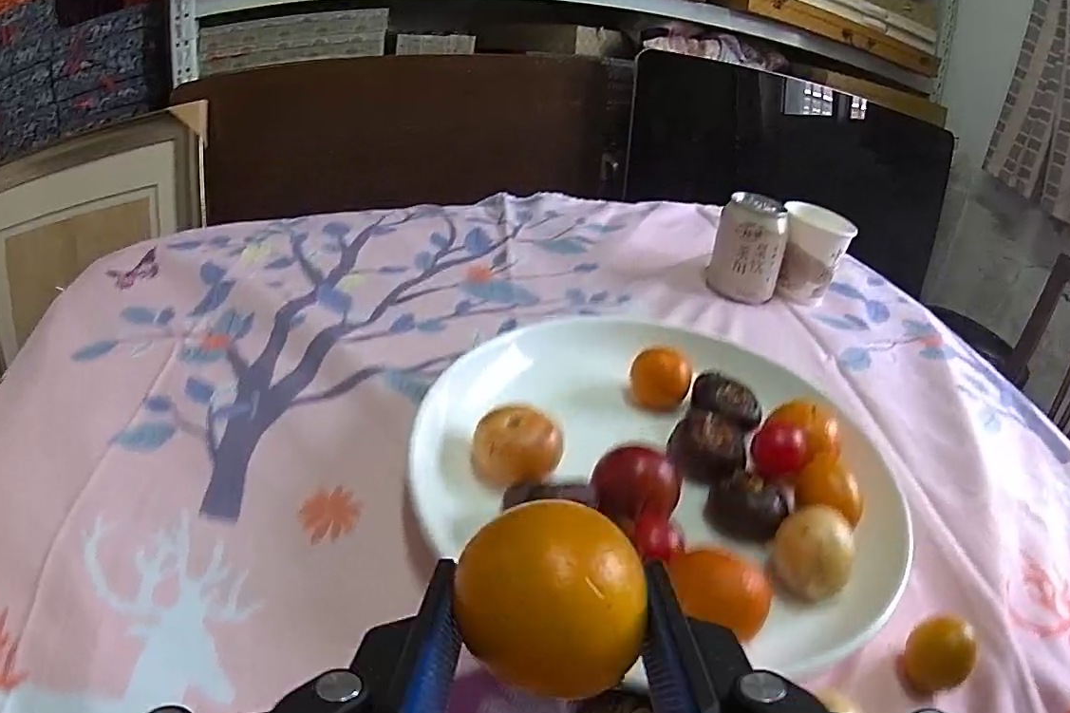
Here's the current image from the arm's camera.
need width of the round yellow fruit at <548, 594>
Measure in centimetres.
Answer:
approximately 3.5 centimeters
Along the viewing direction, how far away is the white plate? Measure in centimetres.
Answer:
approximately 35.9 centimeters
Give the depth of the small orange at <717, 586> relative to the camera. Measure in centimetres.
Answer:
approximately 20.4 centimeters
